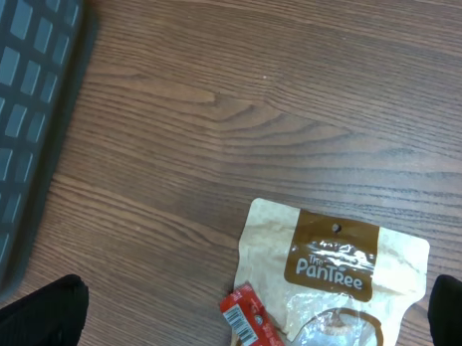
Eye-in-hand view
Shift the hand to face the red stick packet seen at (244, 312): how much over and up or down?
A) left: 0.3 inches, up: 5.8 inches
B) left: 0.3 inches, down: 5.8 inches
B
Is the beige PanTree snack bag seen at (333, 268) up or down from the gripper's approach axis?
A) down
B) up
A
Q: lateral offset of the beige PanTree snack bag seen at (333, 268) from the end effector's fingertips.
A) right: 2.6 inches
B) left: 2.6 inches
A
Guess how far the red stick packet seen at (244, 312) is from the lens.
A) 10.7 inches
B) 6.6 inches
A
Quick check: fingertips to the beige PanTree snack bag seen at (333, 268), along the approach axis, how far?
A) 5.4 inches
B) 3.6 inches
A
